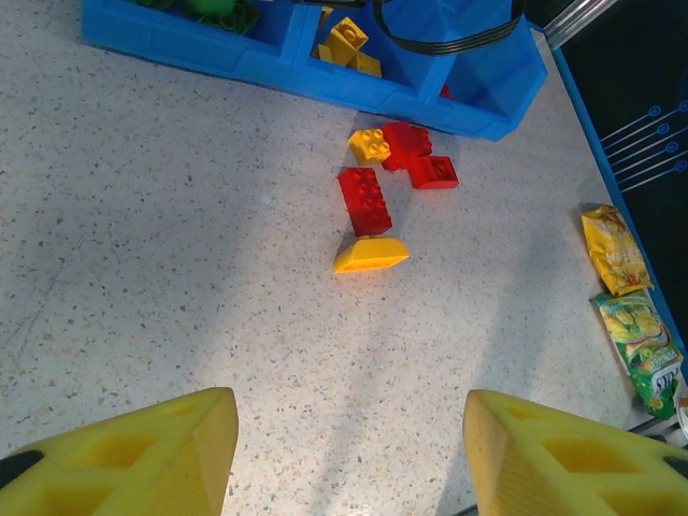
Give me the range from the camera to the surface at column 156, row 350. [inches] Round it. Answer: 11 inches.
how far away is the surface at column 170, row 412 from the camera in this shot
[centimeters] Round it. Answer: 8 centimeters.
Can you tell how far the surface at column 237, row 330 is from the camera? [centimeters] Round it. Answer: 31 centimeters.
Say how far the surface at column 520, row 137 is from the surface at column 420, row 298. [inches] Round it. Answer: 14 inches.
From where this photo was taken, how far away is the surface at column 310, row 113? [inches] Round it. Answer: 17 inches.
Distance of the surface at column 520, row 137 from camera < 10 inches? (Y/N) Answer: N.
